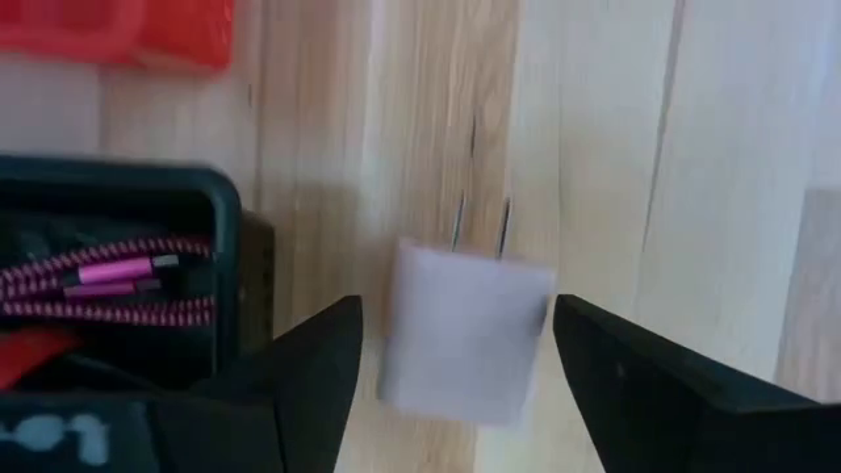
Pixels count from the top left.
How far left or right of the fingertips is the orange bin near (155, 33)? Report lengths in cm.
left by 6.4

